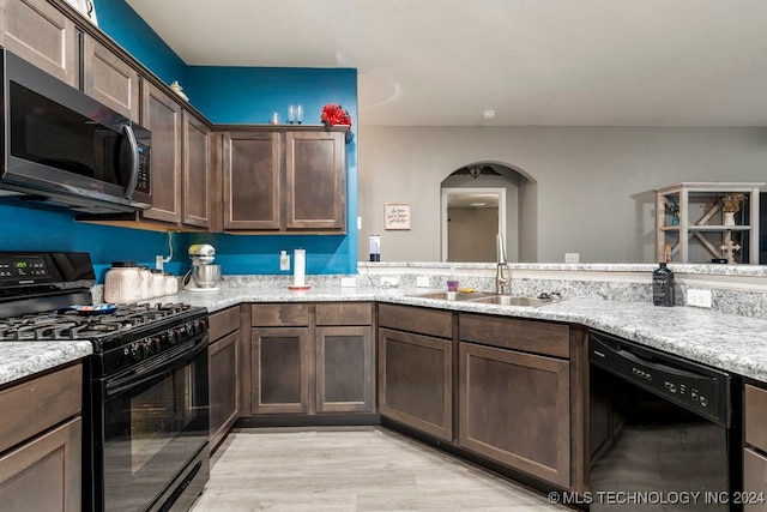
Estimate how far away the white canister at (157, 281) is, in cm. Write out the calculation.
Opposite edges: (157, 270), (158, 297)
Real size ≈ 17.2 cm
Apparent size = sqrt((158 - 157)^2 + (297 - 270)^2) = 27 px
Focal length ≈ 390 px
Depth = focal length * real size / apparent size = 390 * 17.2 / 27 = 248.4 cm
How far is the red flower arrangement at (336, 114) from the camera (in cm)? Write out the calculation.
Opposite edges: (320, 117), (351, 117)
Real size ≈ 23.2 cm
Apparent size = 351 - 320 = 31 px
Depth = focal length * real size / apparent size = 390 * 23.2 / 31 = 291.9 cm
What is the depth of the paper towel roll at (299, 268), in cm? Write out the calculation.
Opposite edges: (299, 248), (299, 287)
Real size ≈ 29.5 cm
Apparent size = 287 - 248 = 39 px
Depth = focal length * real size / apparent size = 390 * 29.5 / 39 = 295.0 cm
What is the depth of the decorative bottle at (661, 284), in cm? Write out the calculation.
Opposite edges: (662, 262), (663, 306)
Real size ≈ 21.3 cm
Apparent size = sqrt((663 - 662)^2 + (306 - 262)^2) = 44 px
Depth = focal length * real size / apparent size = 390 * 21.3 / 44 = 188.8 cm
